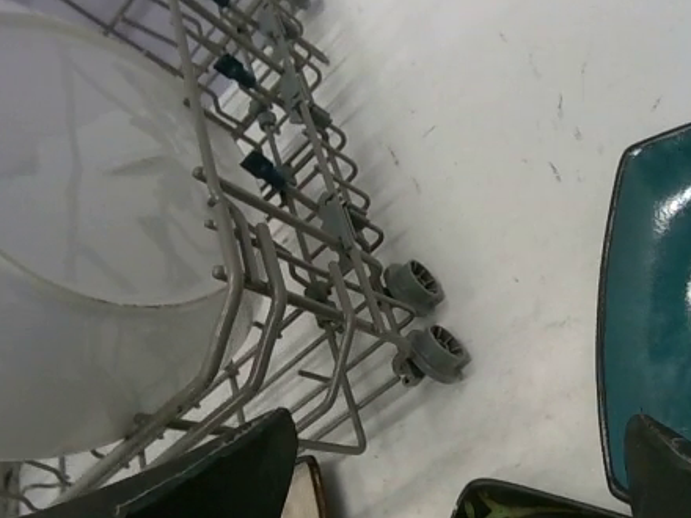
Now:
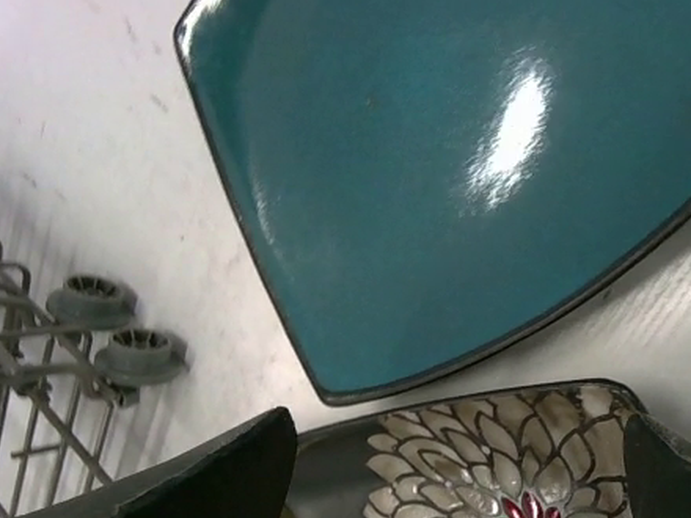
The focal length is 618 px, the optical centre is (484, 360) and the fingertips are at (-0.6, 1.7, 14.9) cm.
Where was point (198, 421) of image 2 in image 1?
[445, 423]
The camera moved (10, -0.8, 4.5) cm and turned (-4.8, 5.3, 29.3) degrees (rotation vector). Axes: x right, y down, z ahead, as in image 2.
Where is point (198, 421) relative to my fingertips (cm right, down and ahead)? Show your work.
Match in image 1: (445, 423)
Lens distortion: small
With the camera's turn undone = (445, 423) rotated by (4.8, -5.3, -29.3) degrees = (413, 399)
Parallax in x = 413 - 198 = 215 px
Pixels from centre = 413 - 484 = -71 px
Depth = (focal length × move right - pixels from centre × move ahead) / parallax = (618 × 10 - (-71) × 4.5) / 215 = (6180 - (-319.5)) / 215 = 6499.5 / 215 = 30.2 cm
Right of the camera = (x - centre x) × depth / focal length = (198 - 484) × 30.2 / 618 = -14.0 cm
Down from the camera = (y - centre y) × depth / focal length = (421 - 360) × 30.2 / 618 = 3.0 cm
From the fingertips = (right, down, depth) - fingertips = (-14.0, 3.0, 30.2) - (-0.6, 1.7, 14.9) = (-13.4, 1.3, 15.3) cm
Between the fingers? no
